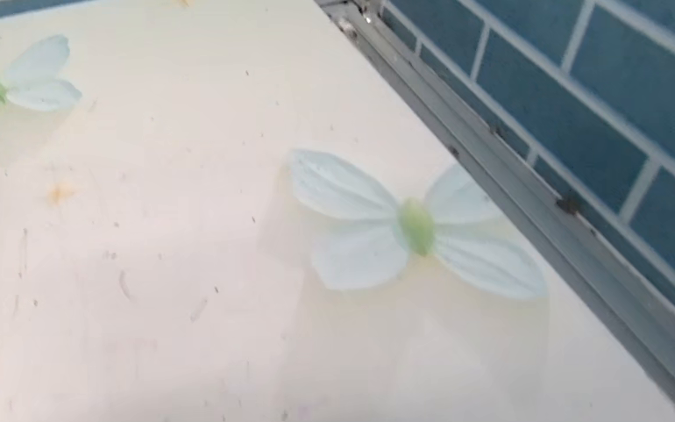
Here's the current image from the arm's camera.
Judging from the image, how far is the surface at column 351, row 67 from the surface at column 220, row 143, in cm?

9.9 cm

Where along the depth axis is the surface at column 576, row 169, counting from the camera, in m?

0.366 m

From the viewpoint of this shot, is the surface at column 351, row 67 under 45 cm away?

yes

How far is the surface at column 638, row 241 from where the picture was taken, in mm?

339 mm

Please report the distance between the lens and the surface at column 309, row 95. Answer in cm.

33.5 cm

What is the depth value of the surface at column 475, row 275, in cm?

25.9 cm

